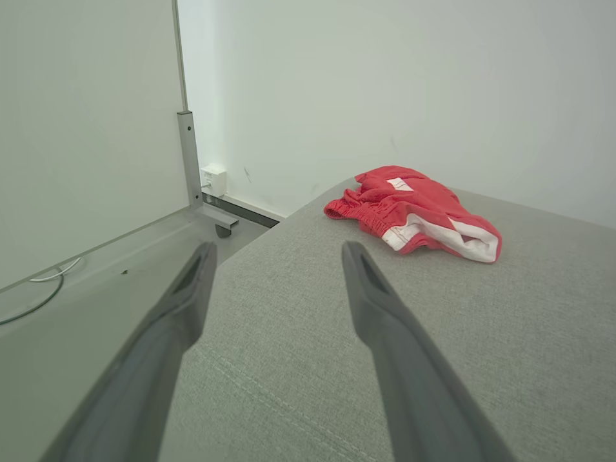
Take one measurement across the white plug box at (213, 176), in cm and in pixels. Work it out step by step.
Physical size ≈ 11.1 cm
Endpoints: (213, 164), (214, 195)
Size in pixels = √((214 − 213)² + (195 − 164)²) = 31 px
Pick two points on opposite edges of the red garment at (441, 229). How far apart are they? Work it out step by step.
Physical size ≈ 17.5 cm
Endpoints: (359, 187), (497, 257)
Size in pixels = √((497 − 359)² + (257 − 187)²) = 155 px
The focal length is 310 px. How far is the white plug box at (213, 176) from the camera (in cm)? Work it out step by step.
Distance = focal length × physical size / size in pixels = 310 × 11.1 / 31 = 111.0 cm
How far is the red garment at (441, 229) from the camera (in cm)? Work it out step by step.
Distance = focal length × physical size / size in pixels = 310 × 17.5 / 155 = 35.0 cm
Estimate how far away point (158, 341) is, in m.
0.071
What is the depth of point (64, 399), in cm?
52.4
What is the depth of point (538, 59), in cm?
53.8
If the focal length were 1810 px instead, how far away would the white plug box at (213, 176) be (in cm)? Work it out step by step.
Distance = focal length × physical size / size in pixels = 1810 × 11.1 / 31 = 648.1 cm
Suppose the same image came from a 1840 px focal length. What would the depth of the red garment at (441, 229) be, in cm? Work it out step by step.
Distance = focal length × physical size / size in pixels = 1840 × 17.5 / 155 = 207.7 cm
